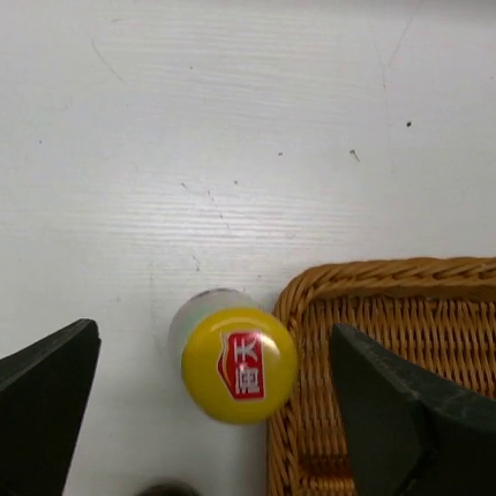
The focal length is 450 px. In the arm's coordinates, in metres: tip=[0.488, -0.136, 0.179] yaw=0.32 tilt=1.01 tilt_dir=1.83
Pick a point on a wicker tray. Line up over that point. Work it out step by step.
Wicker tray: at (481, 322)
Spot straight below the gripper: (211, 332)
Gap right in the image ≈ 0.200 m
Gap up in the image ≈ 0.010 m
Image right, in the arm's axes = (cos(yaw), sin(yaw)) = (cos(0.32), sin(0.32)) = (0.949, 0.315)
Image up, in the arm's axes = (-sin(yaw), cos(yaw)) = (-0.315, 0.949)
Move = gap right × image right + gap up × image up = 0.200 × (0.949, 0.315) + 0.010 × (-0.315, 0.949) = (0.187, 0.072) m
Goal = tip + move = (0.488, -0.136) + (0.187, 0.072) = (0.675, -0.064) m
Length of the move = √(0.187² + 0.072²) = 0.200 m
Lined up already (within 0.02 m)? 0.200 ≥ 0.02, so no
